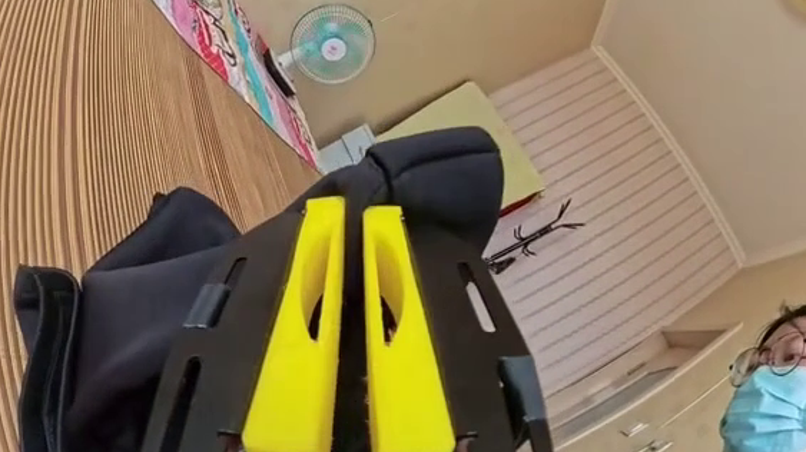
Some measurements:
- would the small fan be more than 1m across
Reply YES or NO.
- NO.
- How far is the small fan from where the picture was taken, in meters?
- The distance between the lens and the small fan is 1.82m.
